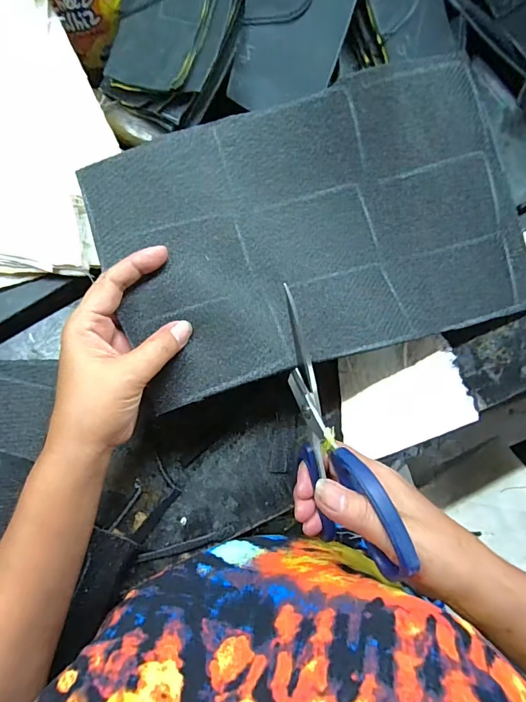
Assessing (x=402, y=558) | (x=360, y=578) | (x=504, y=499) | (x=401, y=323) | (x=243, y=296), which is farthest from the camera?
(x=504, y=499)

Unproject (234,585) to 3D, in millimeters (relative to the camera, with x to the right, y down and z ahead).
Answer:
(-21, 161, 277)

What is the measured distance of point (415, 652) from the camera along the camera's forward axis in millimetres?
199

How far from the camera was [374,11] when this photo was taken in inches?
12.69

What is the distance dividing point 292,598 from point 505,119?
407 millimetres

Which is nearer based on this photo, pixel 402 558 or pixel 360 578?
pixel 402 558

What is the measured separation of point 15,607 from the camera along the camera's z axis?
243 mm

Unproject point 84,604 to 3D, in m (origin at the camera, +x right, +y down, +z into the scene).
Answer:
(-0.147, 0.208, 0.318)

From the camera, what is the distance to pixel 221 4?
0.331 metres

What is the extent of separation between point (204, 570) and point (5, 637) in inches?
5.34

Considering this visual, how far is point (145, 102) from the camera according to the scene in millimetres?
334

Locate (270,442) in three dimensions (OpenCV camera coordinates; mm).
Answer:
(4, 78, 354)

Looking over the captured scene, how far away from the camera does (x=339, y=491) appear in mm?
238

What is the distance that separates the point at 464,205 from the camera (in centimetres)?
36.3

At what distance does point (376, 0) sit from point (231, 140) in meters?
0.132

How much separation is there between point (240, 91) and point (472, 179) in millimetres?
197

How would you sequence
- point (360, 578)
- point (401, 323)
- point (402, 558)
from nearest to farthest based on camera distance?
point (402, 558) → point (360, 578) → point (401, 323)

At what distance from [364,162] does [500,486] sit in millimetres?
446

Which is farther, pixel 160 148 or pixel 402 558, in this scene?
pixel 160 148

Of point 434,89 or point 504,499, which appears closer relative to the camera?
point 434,89

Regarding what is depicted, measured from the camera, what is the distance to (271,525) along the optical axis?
0.385 m

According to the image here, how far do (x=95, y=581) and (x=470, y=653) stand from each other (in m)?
0.267

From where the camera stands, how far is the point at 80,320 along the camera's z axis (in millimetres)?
273
